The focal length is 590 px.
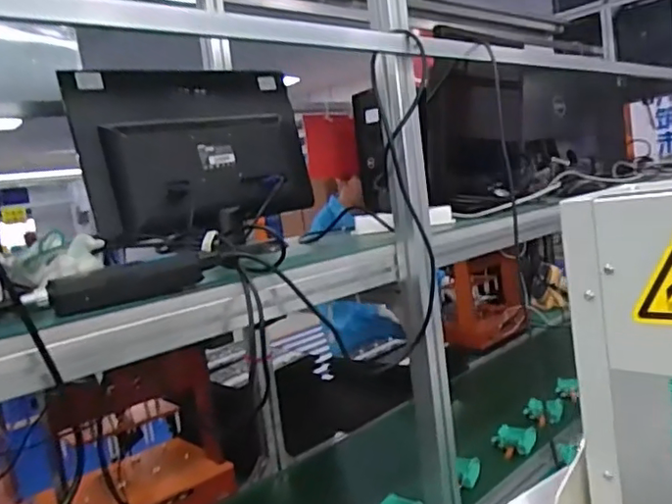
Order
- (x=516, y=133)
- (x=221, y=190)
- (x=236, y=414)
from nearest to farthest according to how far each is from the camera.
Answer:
(x=221, y=190)
(x=236, y=414)
(x=516, y=133)

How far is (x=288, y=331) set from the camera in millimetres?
1349

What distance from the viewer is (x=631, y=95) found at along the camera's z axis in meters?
2.46

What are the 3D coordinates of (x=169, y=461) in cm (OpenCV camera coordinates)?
(-35.1, 44.3, 125.7)

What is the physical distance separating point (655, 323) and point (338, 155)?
109.5 centimetres

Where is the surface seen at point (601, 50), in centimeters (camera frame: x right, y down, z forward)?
(113.7, -86.0, 253.8)

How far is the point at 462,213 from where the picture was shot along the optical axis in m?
1.16

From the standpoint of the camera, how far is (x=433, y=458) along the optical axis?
3.021ft

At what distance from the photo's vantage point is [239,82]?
43.99 inches

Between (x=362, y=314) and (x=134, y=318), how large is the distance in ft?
4.76

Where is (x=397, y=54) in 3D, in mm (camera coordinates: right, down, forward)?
(86, -277, 833)

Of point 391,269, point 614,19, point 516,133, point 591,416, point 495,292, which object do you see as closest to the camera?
point 591,416

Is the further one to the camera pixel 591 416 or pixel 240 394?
pixel 240 394

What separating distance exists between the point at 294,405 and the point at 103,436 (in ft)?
1.41

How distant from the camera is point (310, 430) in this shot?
1387mm

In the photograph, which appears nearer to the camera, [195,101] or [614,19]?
[195,101]

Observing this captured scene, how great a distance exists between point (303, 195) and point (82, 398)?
54.9 centimetres

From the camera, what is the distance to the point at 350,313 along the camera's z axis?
6.601 ft

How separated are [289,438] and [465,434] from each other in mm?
789

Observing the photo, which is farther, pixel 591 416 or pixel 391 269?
pixel 391 269

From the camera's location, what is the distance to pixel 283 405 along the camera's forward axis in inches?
51.42

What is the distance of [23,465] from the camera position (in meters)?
0.94

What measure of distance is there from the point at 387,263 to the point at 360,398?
2.345ft
